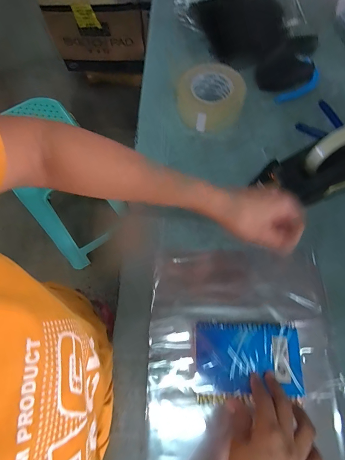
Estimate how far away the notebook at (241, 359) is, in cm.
35.8
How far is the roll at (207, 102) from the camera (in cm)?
56.3
